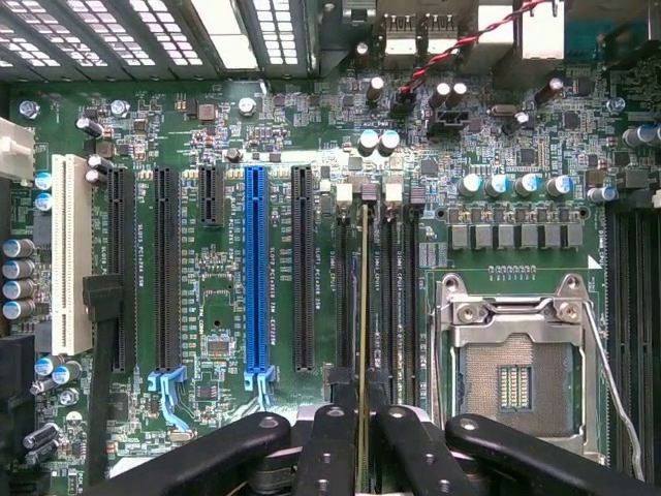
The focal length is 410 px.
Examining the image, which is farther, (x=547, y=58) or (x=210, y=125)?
(x=210, y=125)

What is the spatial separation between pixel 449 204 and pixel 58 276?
176 mm

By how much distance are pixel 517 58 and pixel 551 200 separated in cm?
6.6

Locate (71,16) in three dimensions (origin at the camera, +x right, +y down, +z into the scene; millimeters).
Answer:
(-90, -82, 140)

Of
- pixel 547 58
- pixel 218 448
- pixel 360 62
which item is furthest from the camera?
pixel 360 62

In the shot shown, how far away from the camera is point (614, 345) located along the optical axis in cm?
18.7

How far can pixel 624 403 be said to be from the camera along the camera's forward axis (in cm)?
18.4

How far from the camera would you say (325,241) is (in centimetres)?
18.7

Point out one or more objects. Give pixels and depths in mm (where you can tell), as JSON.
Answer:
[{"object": "empty processor socket", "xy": [510, 378], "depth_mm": 185}, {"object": "ram", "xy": [364, 309]}]

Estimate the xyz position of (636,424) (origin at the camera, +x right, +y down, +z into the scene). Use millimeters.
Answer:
(141, 79, 185)

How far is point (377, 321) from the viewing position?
0.186 metres

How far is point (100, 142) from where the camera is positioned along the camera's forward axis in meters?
0.188

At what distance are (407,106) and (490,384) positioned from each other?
13.1 cm

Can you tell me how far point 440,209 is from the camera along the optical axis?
0.188 metres

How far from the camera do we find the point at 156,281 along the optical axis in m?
0.180

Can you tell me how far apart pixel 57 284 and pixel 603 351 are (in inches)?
9.43

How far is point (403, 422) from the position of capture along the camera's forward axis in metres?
0.105

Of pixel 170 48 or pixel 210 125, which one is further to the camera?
pixel 210 125
